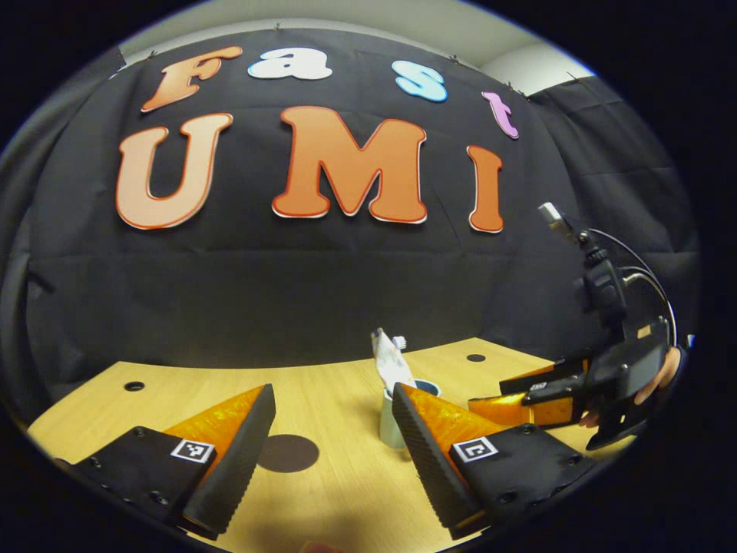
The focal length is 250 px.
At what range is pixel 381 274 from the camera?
627 millimetres

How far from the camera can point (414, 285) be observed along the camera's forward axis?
26.55 inches

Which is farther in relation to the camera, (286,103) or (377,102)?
(377,102)

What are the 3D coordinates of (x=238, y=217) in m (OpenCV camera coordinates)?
(-0.280, -0.150, 0.469)

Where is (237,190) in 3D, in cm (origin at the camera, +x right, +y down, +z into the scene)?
(-28.0, -21.8, 45.4)

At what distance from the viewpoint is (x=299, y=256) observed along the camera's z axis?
21.31 inches

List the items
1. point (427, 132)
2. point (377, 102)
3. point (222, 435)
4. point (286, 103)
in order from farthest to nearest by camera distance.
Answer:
point (427, 132) > point (377, 102) > point (286, 103) > point (222, 435)

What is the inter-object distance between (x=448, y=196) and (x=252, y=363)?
75.7 cm

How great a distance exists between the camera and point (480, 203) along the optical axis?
708 millimetres

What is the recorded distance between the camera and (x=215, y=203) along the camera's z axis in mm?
440

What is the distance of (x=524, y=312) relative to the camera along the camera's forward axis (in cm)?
91.0

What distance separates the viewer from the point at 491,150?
0.696 metres

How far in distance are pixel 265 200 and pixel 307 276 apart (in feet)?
0.729

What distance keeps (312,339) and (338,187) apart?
432 mm

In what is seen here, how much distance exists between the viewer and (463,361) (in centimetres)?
63.0

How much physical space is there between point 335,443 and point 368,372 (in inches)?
11.34

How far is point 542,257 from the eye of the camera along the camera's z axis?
910 mm

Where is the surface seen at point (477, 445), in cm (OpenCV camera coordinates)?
(4.5, 7.0, 6.5)

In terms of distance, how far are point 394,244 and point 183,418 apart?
2.150 ft

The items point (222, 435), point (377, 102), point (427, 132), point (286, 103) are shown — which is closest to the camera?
point (222, 435)

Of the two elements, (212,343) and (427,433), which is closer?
(427,433)

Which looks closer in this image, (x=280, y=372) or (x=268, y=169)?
(x=268, y=169)

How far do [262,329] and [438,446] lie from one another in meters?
0.556
